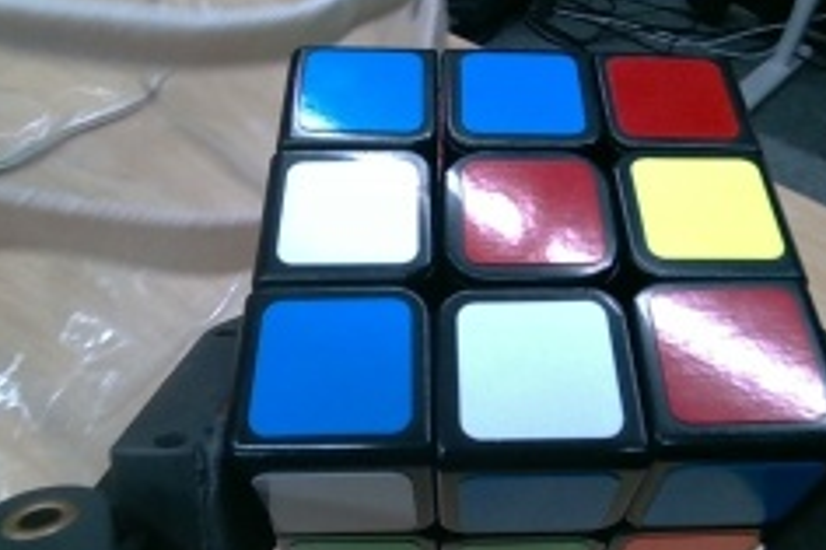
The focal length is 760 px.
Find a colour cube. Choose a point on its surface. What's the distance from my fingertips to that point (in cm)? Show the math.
Where the fingertips would meet: pixel (504, 349), depth ≈ 11.2 cm
Colour cube: pixel (540, 418), depth ≈ 6.9 cm
Forward = object depth - fingertip depth = 6.9 - 11.2 = -4.3 cm
Right of the fingertips ≈ 0.0 cm
Down from the fingertips ≈ 0.4 cm
Total distance = √(forward² + right² + down²) = √((-4.3)² + 0.0² + 0.4²) = 4.3 cm
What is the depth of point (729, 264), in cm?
7.8
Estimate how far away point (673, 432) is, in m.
0.068
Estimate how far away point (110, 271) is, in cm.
34.5
